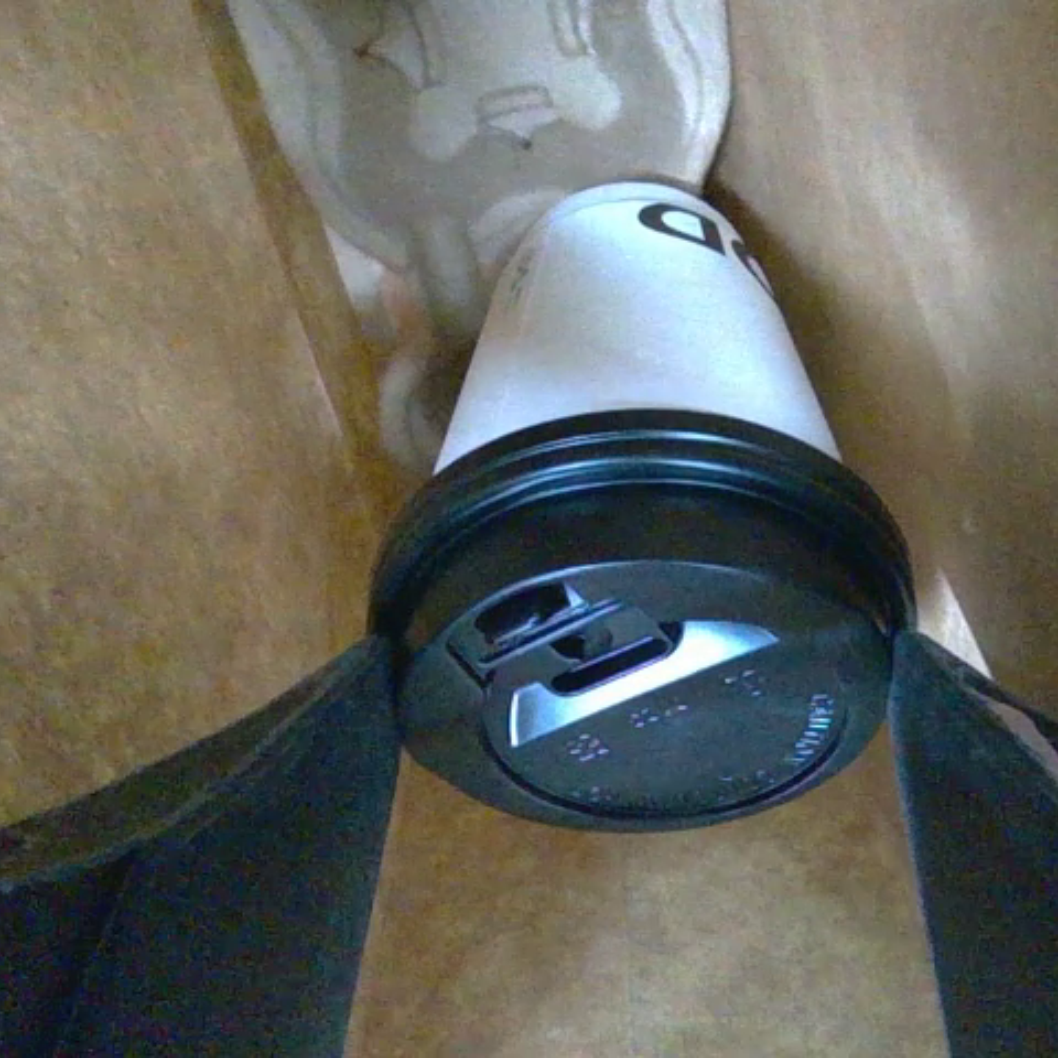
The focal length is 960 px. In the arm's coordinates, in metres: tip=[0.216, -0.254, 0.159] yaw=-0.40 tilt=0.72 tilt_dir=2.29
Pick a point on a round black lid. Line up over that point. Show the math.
Round black lid: at (640, 589)
Spot straight below the gripper: (646, 651)
Gap right in the image ≈ 0.012 m
Gap up in the image ≈ 0.027 m
Image right, in the arm's axes = (cos(yaw), sin(yaw)) = (cos(-0.40), sin(-0.40)) = (0.921, -0.389)
Image up, in the arm's axes = (-sin(yaw), cos(yaw)) = (0.389, 0.921)
Move = gap right × image right + gap up × image up = 0.012 × (0.921, -0.389) + 0.027 × (0.389, 0.921) = (0.022, 0.020) m
New position = tip + move = (0.216, -0.254) + (0.022, 0.020) = (0.238, -0.234) m
Distance to move = √(0.022² + 0.020²) = 0.030 m
Already lined up (within 0.02 m)? 0.030 ≥ 0.02, so no
